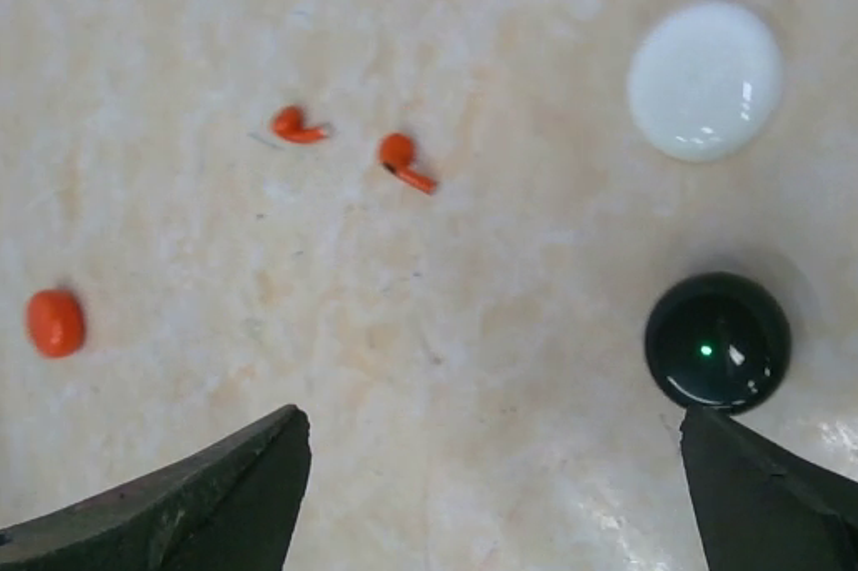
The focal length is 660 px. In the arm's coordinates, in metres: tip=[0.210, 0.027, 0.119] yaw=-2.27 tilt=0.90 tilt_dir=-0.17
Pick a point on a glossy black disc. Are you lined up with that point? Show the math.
Glossy black disc: at (718, 342)
Going straight down, the gripper lands at: (646, 359)
Error right in the image ≈ 0.026 m
Error up in the image ≈ 0.008 m
Image right, in the arm's axes = (cos(yaw), sin(yaw)) = (cos(-2.27), sin(-2.27)) = (-0.644, -0.765)
Image up, in the arm's axes = (-sin(yaw), cos(yaw)) = (0.765, -0.644)
Move = error right × image right + error up × image up = 0.026 × (-0.644, -0.765) + 0.008 × (0.765, -0.644) = (-0.011, -0.025) m
New position = tip + move = (0.210, 0.027) + (-0.011, -0.025) = (0.199, 0.002) m
Distance to move = √((-0.011)² + (-0.025)²) = 0.027 m
Lined up (within 0.02 m)? 0.027 ≥ 0.02, so no
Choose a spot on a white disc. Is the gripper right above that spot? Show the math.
White disc: at (707, 79)
Going straight down, the gripper lands at: (646, 359)
Error right in the image ≈ 0.017 m
Error up in the image ≈ 0.091 m
Image right, in the arm's axes = (cos(yaw), sin(yaw)) = (cos(-2.27), sin(-2.27)) = (-0.644, -0.765)
Image up, in the arm's axes = (-sin(yaw), cos(yaw)) = (0.765, -0.644)
Move = error right × image right + error up × image up = 0.017 × (-0.644, -0.765) + 0.091 × (0.765, -0.644) = (0.059, -0.072) m
New position = tip + move = (0.210, 0.027) + (0.059, -0.072) = (0.269, -0.045) m
Distance to move = √(0.059² + (-0.072)²) = 0.093 m
Lined up (within 0.02 m)? 0.093 ≥ 0.02, so no
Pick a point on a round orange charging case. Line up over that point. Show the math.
Round orange charging case: at (55, 323)
Going straight down, the gripper lands at: (646, 359)
Error right in the image ≈ -0.421 m
Error up in the image ≈ -0.018 m (measured parallel to the ground, though from here the point appears above the landing spot)
Image right, in the arm's axes = (cos(yaw), sin(yaw)) = (cos(-2.27), sin(-2.27)) = (-0.644, -0.765)
Image up, in the arm's axes = (-sin(yaw), cos(yaw)) = (0.765, -0.644)
Move = error right × image right + error up × image up = -0.421 × (-0.644, -0.765) + (-0.018) × (0.765, -0.644) = (0.257, 0.334) m
New position = tip + move = (0.210, 0.027) + (0.257, 0.334) = (0.467, 0.361) m
Distance to move = √(0.257² + 0.334²) = 0.421 m
Already lined up (within 0.02 m)? 0.421 ≥ 0.02, so no
